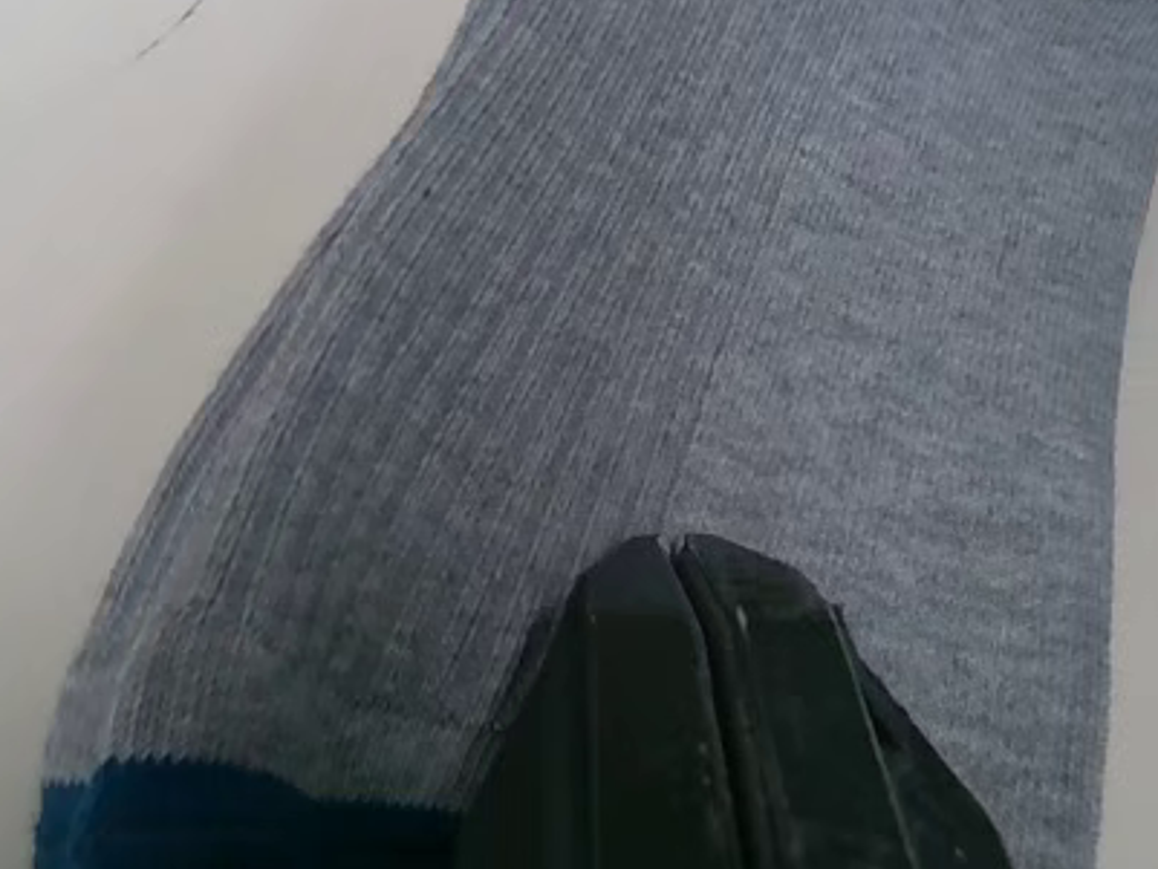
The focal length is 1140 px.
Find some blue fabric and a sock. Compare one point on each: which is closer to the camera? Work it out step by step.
Blue fabric: pixel (128, 832), depth: about 7.0 cm
Sock: pixel (743, 232), depth: about 11.2 cm
Comparison: 7.0 < 11.2
Answer: blue fabric
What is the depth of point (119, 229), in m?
0.12
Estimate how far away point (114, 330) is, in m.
0.11
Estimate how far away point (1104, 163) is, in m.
0.13
